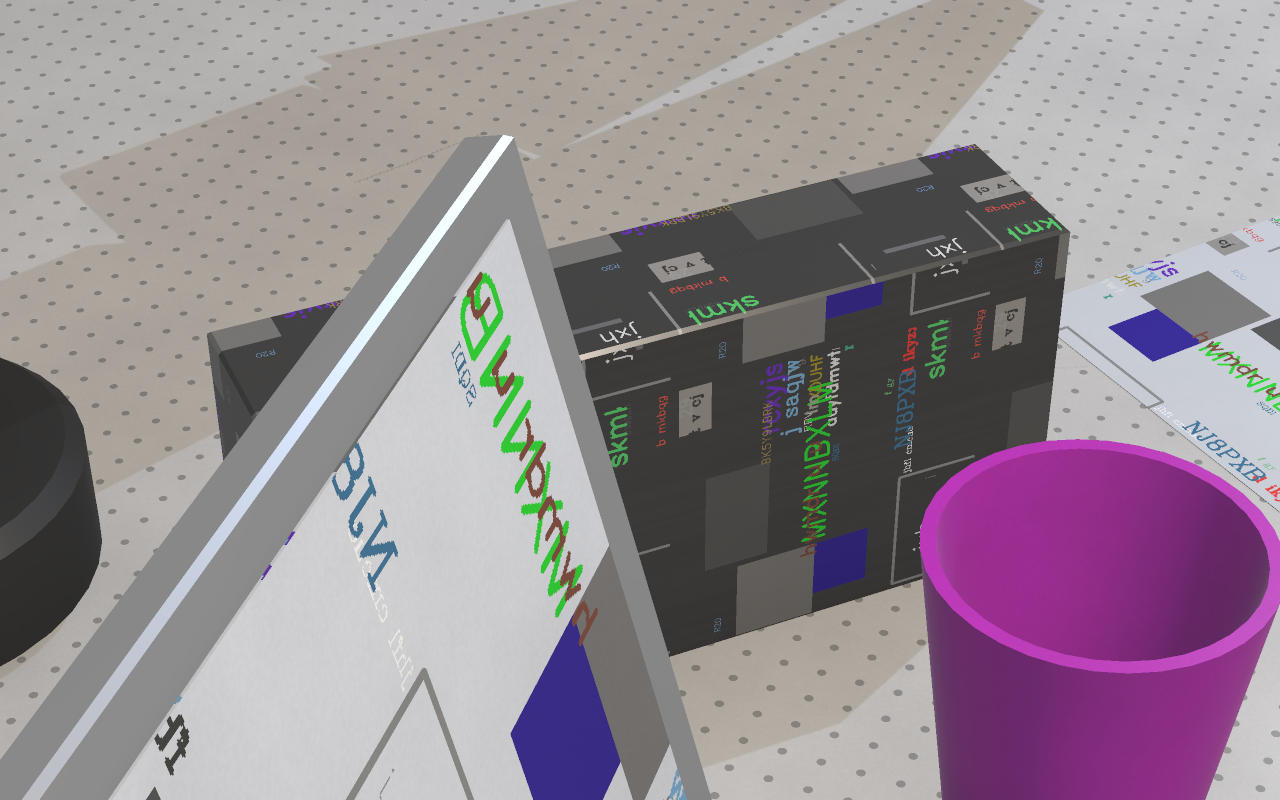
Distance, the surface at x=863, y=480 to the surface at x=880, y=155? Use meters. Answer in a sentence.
The actual distance between the surface at x=863, y=480 and the surface at x=880, y=155 is close to 0.197 m.
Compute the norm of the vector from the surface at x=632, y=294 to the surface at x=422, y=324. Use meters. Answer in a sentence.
Between the surface at x=632, y=294 and the surface at x=422, y=324, the distance is 0.187 m.
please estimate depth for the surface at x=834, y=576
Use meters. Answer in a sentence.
The distance between the lens and the surface at x=834, y=576 is 0.561 m.
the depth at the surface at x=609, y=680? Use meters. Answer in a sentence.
Relative to the camera, the surface at x=609, y=680 sits at a depth of 0.380 m.
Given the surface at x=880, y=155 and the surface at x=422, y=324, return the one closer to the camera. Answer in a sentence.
Between the surface at x=880, y=155 and the surface at x=422, y=324, the one that comes first in depth is the surface at x=422, y=324.
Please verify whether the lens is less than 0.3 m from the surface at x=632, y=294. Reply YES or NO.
NO
